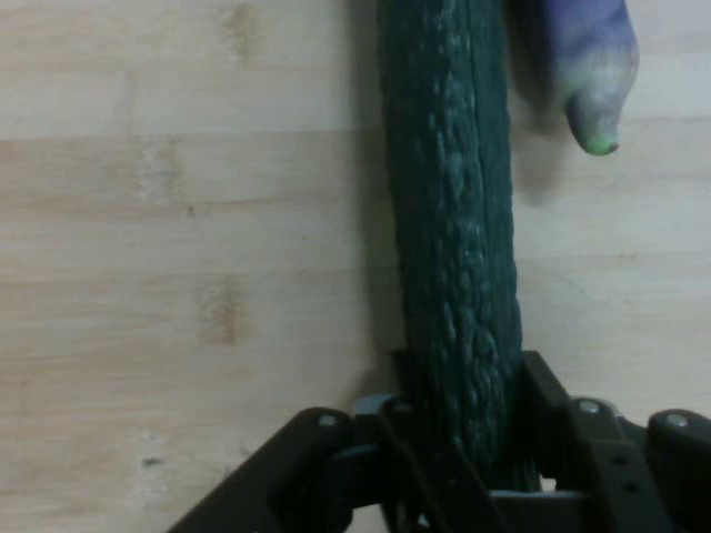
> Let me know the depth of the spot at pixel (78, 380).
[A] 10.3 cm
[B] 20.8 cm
B
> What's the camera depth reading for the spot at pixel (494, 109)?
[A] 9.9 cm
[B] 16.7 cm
B
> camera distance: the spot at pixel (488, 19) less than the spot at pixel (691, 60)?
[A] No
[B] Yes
B
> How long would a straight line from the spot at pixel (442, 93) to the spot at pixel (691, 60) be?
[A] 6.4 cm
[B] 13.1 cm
B
